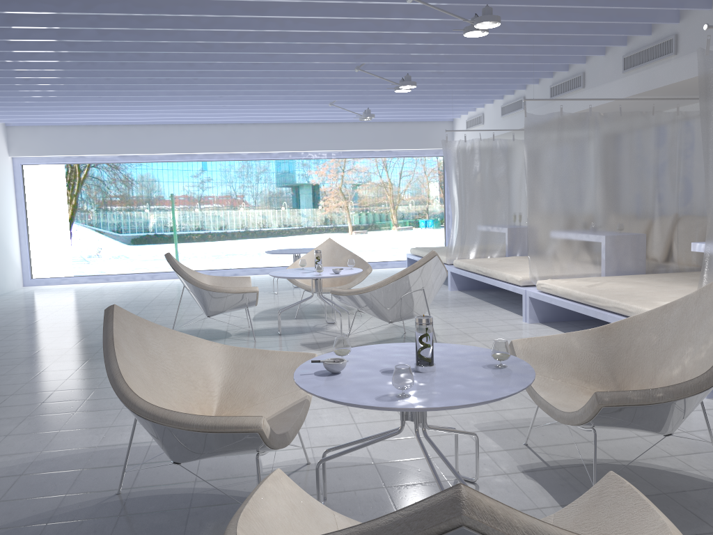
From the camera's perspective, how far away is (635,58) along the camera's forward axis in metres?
5.43

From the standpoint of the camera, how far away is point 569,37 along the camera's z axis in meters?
5.48

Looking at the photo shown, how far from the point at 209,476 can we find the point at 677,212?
4969 millimetres

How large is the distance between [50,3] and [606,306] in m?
4.31

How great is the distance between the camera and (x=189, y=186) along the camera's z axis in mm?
11519

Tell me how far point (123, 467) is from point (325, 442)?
2.98 ft

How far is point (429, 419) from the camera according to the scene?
10.4 feet

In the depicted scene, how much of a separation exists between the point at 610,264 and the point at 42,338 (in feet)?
17.0

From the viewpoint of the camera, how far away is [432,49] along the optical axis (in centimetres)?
564

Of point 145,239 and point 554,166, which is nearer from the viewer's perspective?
point 554,166

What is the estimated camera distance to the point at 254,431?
1889 millimetres

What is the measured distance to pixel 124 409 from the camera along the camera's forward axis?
348 cm

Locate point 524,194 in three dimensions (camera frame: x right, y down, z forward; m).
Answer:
(2.13, -0.92, 7.82)

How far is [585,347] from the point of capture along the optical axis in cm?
281

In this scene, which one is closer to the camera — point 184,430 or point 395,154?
point 184,430

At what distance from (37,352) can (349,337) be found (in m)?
2.54

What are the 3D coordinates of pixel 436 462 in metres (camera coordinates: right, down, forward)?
(0.34, 0.84, 2.64)

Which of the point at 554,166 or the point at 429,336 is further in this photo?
the point at 554,166

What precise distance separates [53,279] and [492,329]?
7.42 metres

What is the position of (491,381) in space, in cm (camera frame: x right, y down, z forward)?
(43, 36, 197)

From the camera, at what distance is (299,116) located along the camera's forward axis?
31.5 ft

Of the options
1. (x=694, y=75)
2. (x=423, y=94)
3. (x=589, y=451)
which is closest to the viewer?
(x=589, y=451)

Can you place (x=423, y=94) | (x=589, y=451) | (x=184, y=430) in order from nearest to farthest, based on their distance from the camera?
(x=184, y=430), (x=589, y=451), (x=423, y=94)
